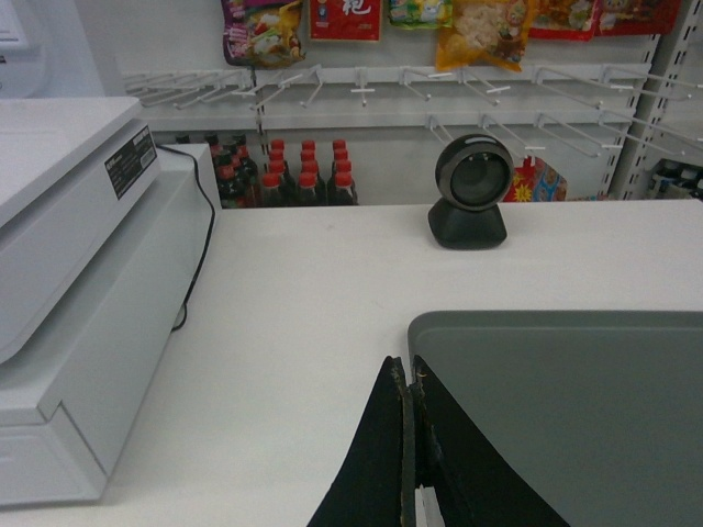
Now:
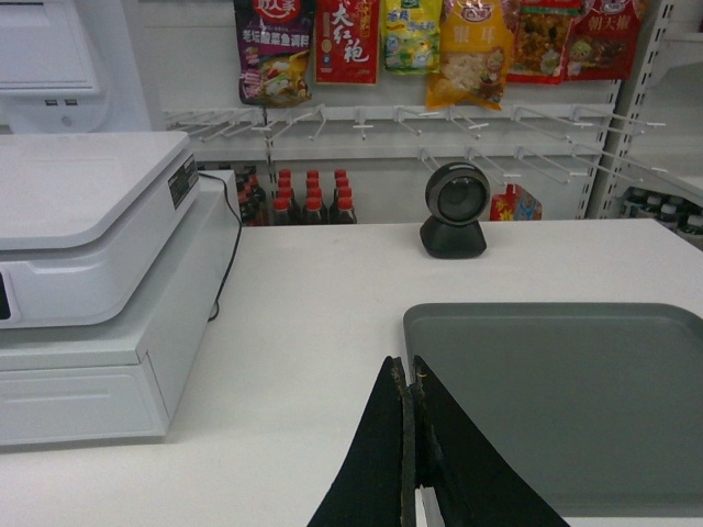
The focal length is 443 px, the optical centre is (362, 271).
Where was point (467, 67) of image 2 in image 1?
[484, 20]
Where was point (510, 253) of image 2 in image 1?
[534, 242]
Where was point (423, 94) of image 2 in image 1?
[433, 53]
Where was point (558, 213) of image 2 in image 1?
[583, 190]
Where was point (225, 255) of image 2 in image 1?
[197, 247]
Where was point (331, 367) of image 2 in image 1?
[318, 394]
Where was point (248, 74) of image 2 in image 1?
[233, 29]
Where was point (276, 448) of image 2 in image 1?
[243, 513]
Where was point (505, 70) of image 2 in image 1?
[528, 24]
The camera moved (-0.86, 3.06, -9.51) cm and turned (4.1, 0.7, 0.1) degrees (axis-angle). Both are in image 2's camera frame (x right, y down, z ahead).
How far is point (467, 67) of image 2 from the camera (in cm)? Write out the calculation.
Same point in image 1: (484, 20)
Lens distortion: small
Corrected for the turn = (484, 20) rotated by (-4.1, -0.7, -0.1) degrees = (473, 61)
Shift in x = 473 - 467 = 6 px, too small to triangulate
Depth by eye ≈ 99.8 cm
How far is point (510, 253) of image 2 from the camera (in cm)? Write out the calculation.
Same point in image 1: (534, 242)
Lens distortion: small
Corrected for the turn = (534, 242) rotated by (-4.1, -0.7, -0.1) degrees = (527, 274)
Shift in y = 274 - 253 = 21 px
Pixels from centre = 274 - 271 = 3 px
Depth = (focal length · move down - pixels from centre · move ahead) / shift = (443 · 3.06 - 3 · (-9.51)) / 21 = (1355.58 - (-28.53)) / 21 = 1384.11 / 21 = 65.9 cm
